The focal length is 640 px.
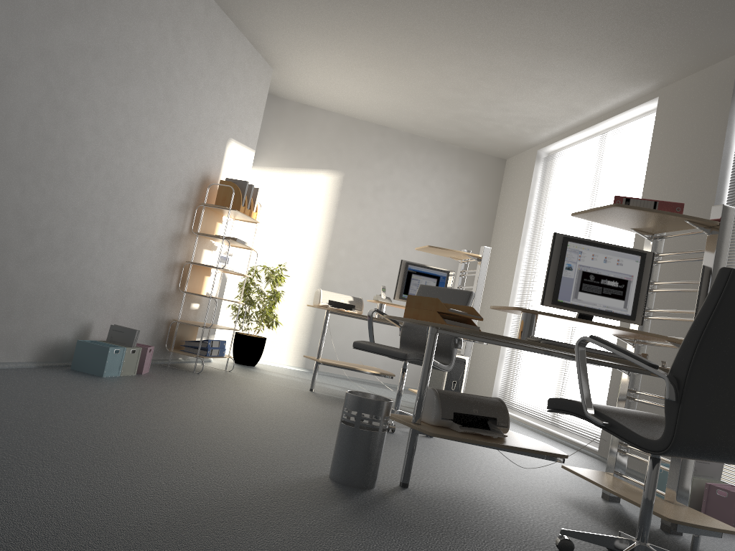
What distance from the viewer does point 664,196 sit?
4.81 metres

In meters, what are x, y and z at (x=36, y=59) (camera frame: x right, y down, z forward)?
(-1.85, -1.21, 3.55)

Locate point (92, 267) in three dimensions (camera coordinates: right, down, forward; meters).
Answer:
(-1.87, -0.05, 4.31)

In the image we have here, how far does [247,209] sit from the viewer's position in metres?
5.62

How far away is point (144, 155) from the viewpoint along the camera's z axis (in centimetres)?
465

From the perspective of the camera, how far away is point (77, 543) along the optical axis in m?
1.57

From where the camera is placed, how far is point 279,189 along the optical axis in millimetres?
7214

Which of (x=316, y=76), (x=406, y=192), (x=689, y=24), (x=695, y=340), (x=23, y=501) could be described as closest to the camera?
(x=23, y=501)

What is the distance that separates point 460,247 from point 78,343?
4721mm

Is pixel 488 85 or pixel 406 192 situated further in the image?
pixel 406 192

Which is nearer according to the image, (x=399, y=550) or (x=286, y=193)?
(x=399, y=550)

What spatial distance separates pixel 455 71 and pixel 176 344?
133 inches

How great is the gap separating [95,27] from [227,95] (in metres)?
1.76

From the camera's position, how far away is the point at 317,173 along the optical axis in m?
7.32

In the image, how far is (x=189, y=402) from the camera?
12.5 feet

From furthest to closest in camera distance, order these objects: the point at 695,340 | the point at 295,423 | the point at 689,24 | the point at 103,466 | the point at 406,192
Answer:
the point at 406,192
the point at 689,24
the point at 295,423
the point at 103,466
the point at 695,340

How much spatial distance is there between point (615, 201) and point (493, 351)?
4087 millimetres

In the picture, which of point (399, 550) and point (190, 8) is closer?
point (399, 550)

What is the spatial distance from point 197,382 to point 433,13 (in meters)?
3.22

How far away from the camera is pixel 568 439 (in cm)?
535

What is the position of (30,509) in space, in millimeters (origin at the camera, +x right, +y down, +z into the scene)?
(-914, 633, 1726)

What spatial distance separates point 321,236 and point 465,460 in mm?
4062

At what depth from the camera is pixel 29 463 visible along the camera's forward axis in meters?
2.10
